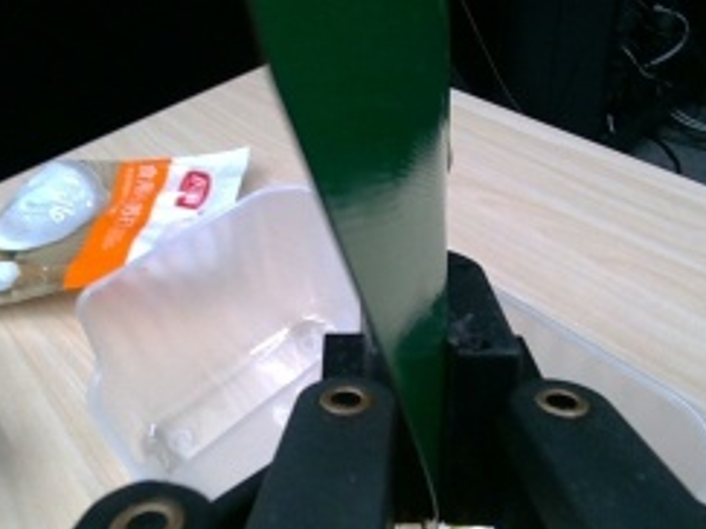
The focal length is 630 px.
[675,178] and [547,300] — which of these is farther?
[675,178]

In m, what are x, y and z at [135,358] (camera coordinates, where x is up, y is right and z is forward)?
(-0.046, -0.107, 0.310)

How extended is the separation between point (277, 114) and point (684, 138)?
4.621 feet

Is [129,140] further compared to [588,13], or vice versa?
[588,13]

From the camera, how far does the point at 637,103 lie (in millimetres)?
1530

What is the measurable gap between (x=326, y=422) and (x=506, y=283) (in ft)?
1.096

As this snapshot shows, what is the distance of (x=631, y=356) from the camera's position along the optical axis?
1.106 ft

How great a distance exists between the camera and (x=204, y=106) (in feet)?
1.967

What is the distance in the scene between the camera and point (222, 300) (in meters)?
0.334

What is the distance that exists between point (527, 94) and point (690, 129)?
17.71 inches

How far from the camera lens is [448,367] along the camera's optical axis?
7.7cm

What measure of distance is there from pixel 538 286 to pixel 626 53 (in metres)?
1.249

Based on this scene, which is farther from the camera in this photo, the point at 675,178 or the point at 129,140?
the point at 129,140

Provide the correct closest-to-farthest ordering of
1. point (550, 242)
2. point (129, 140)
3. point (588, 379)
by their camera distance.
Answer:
1. point (588, 379)
2. point (550, 242)
3. point (129, 140)

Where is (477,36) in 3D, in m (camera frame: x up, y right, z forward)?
(0.548, 0.300, 1.501)

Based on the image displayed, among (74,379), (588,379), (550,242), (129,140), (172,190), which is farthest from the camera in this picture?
(129,140)

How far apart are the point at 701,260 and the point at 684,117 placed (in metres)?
1.429

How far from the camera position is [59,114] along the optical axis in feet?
2.445

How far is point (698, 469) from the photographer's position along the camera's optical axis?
0.196m

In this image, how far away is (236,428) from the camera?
0.836 feet

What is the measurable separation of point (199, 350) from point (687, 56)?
5.300 ft

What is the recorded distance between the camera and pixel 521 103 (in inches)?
60.71

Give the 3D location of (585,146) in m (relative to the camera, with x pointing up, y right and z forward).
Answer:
(0.092, 0.181, 0.488)
